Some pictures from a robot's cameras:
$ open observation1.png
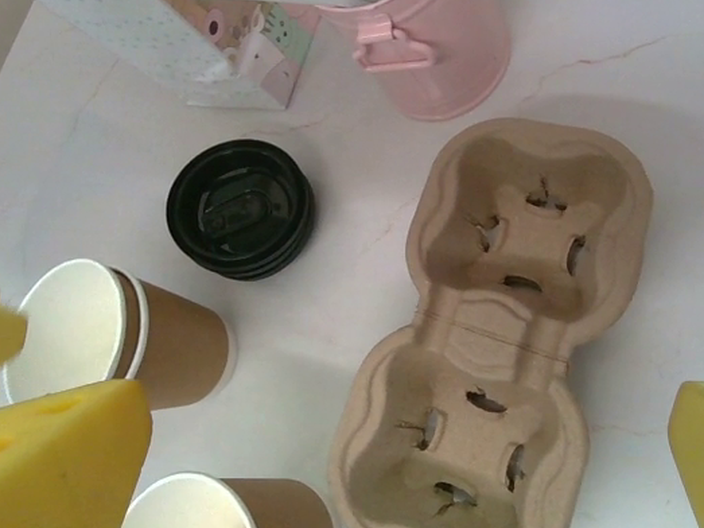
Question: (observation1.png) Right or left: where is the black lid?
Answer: left

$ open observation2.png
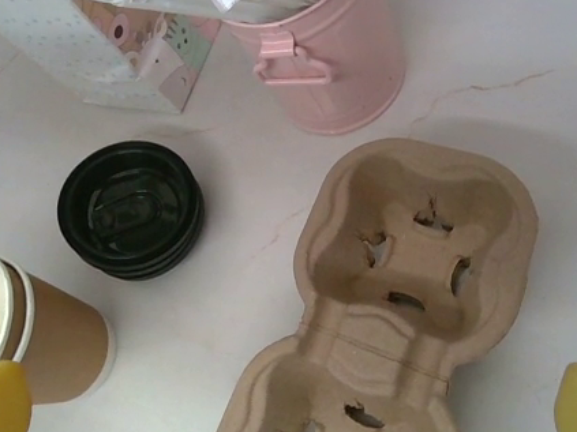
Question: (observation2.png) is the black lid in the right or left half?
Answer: left

